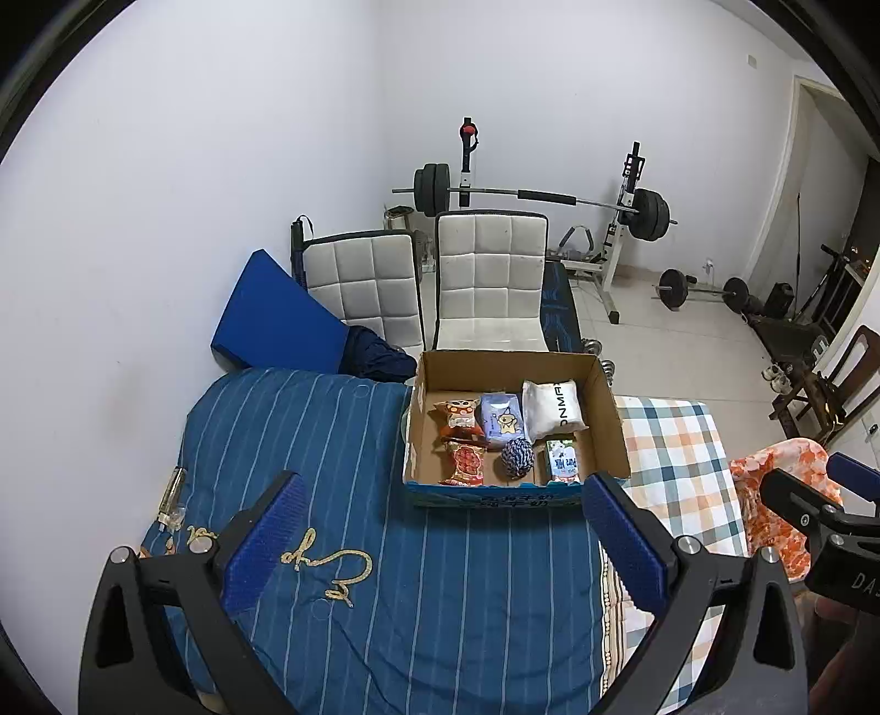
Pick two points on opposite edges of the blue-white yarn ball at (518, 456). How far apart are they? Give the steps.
Real size ≈ 6.0 cm
Endpoints: (509, 441), (528, 472)
Size in pixels = √((528 − 509)² + (472 − 441)²) = 36 px
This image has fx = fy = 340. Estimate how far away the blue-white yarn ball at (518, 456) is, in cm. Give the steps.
Distance from the camera = focal length × real size / size in pixels = 340 × 6.0 / 36 = 56.7 cm
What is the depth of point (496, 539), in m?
0.479
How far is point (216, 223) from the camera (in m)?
0.580
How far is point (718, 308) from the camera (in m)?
2.066
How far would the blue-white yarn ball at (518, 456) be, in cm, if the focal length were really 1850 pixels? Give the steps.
Distance from the camera = focal length × real size / size in pixels = 1850 × 6.0 / 36 = 308.3 cm
